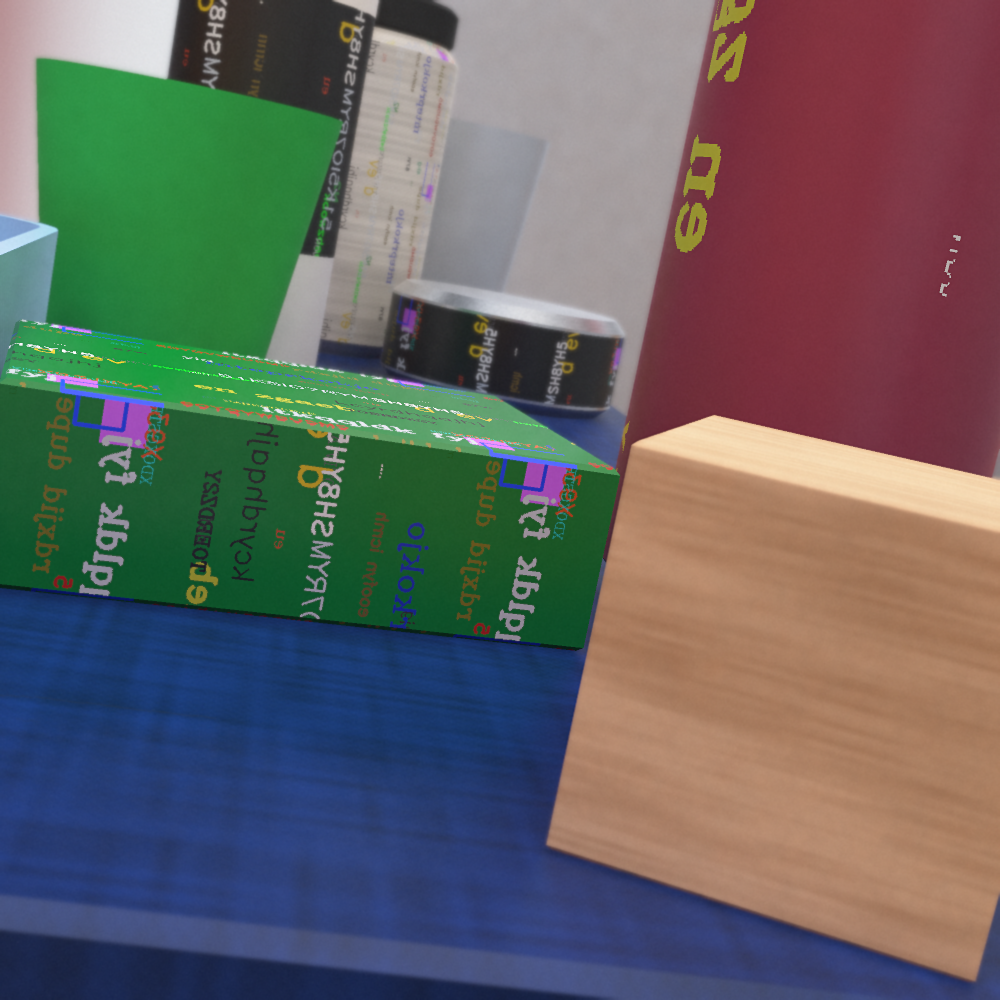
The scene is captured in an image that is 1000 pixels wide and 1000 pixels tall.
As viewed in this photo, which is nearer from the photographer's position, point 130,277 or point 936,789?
point 936,789

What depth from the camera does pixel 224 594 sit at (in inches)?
8.40

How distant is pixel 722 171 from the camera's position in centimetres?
24.9

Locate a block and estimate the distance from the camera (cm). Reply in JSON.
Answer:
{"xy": [798, 690], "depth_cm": 14.5}

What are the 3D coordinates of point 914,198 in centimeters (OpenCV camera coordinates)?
(6.5, -4.7, 23.5)

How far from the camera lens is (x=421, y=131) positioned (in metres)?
0.568

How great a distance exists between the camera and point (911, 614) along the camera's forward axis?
141 mm

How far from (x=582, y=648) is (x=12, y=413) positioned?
0.295 feet

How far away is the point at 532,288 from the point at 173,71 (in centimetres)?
433.1

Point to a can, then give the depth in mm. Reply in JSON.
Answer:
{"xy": [503, 348], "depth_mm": 503}

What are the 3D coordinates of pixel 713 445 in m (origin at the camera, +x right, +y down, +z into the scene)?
(0.022, -0.006, 0.156)

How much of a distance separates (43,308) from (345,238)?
0.767 ft

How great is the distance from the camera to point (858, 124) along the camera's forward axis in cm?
23.4

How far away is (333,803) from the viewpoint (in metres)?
0.156

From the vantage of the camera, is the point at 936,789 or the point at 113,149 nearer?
the point at 936,789

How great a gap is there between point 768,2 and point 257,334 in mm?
188

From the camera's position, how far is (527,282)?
15.653 ft

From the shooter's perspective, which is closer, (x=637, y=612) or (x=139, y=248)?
(x=637, y=612)

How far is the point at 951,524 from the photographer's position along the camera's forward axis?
0.455 feet
